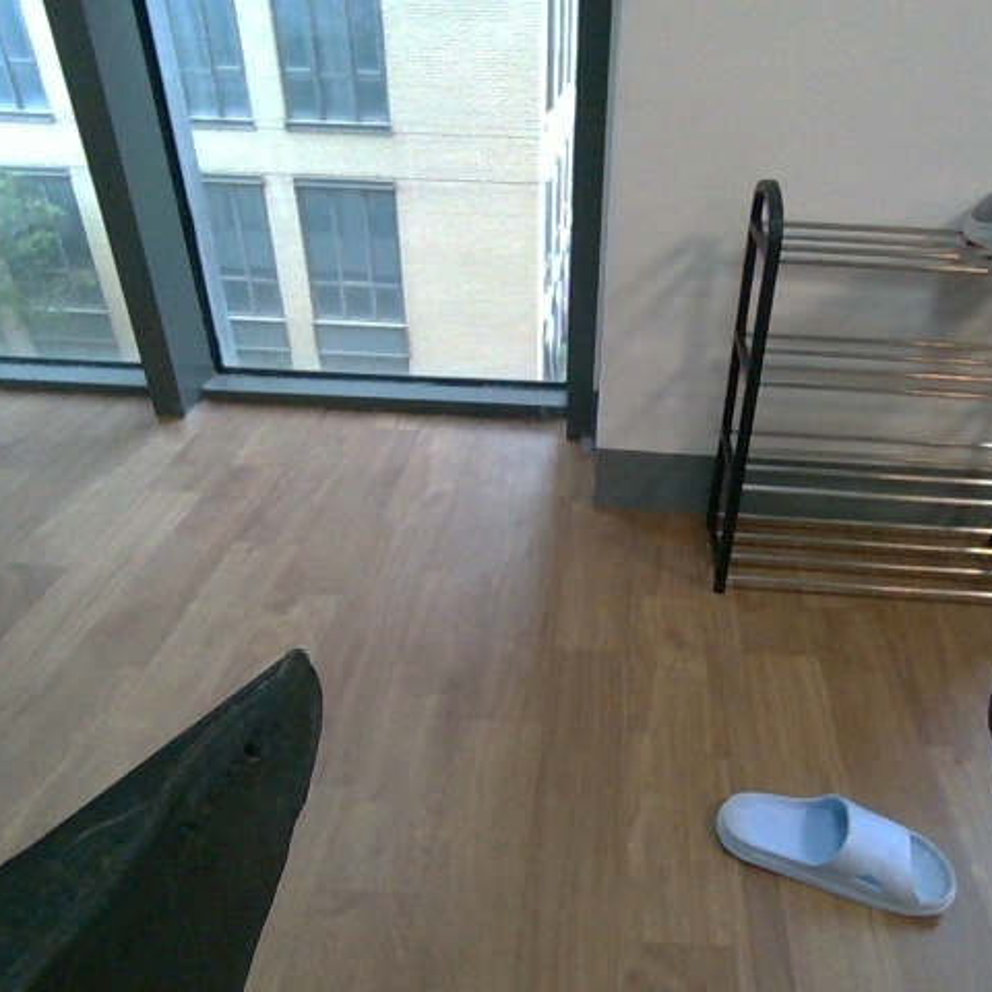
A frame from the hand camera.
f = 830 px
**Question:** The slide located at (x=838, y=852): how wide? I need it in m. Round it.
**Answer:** 0.08 metres.

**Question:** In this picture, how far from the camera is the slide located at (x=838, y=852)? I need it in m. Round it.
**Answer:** 0.75 metres.

